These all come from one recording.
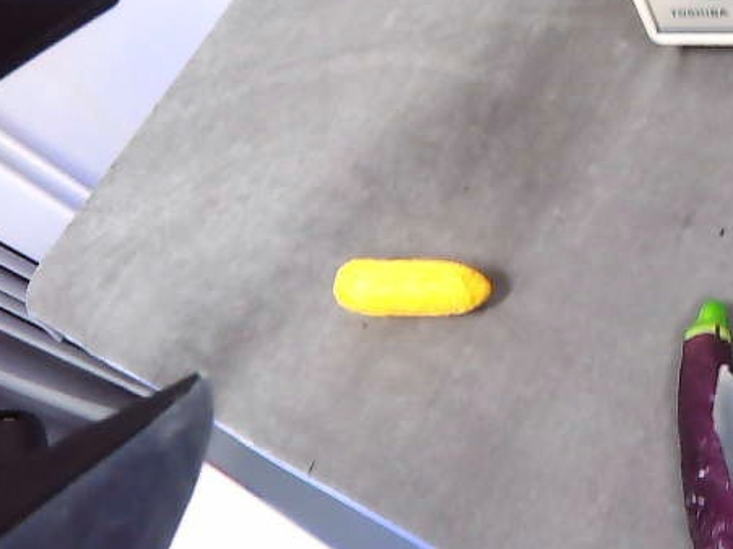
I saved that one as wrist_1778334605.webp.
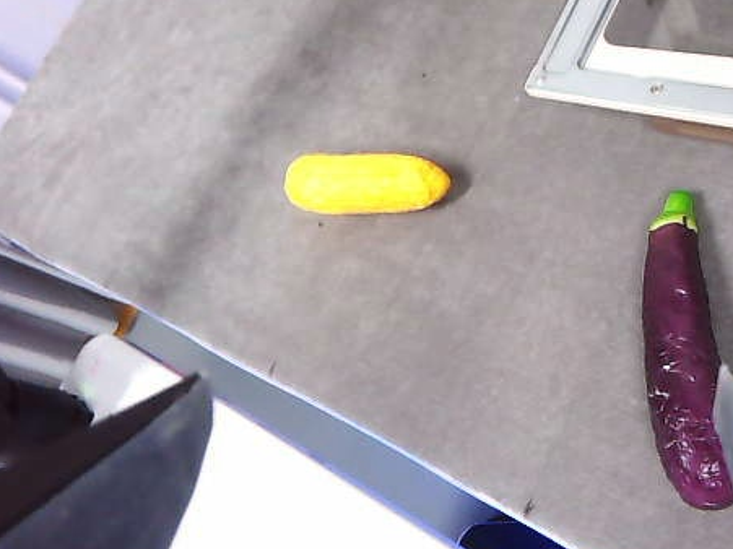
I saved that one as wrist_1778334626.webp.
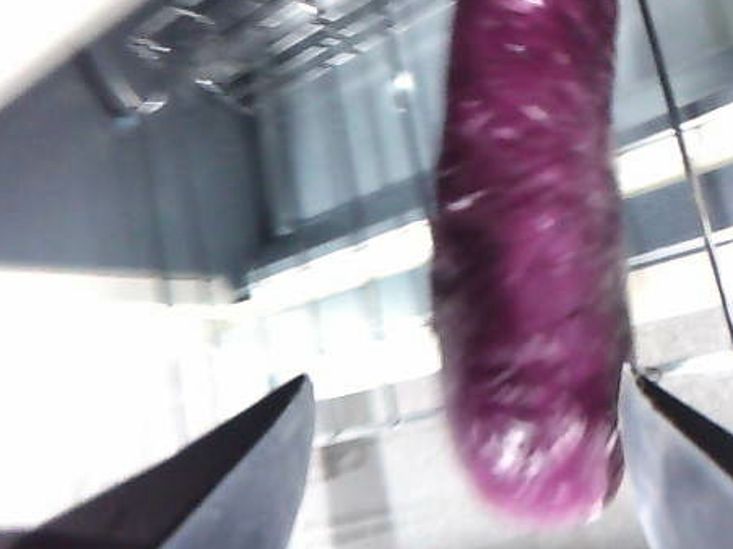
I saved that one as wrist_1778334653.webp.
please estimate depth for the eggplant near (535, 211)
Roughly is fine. About 125mm from the camera.
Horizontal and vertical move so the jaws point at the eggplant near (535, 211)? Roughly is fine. Shift 10mm to the right and 33mm up.
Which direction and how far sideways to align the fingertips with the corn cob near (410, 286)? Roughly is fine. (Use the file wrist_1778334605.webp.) It's 45mm to the left.
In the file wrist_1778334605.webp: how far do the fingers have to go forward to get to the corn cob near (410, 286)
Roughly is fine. About 367mm, forward only.
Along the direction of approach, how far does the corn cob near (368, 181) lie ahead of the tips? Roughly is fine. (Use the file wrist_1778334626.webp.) 369mm along the approach axis.
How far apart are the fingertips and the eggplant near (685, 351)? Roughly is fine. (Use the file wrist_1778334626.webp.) 251mm from the fingertips.
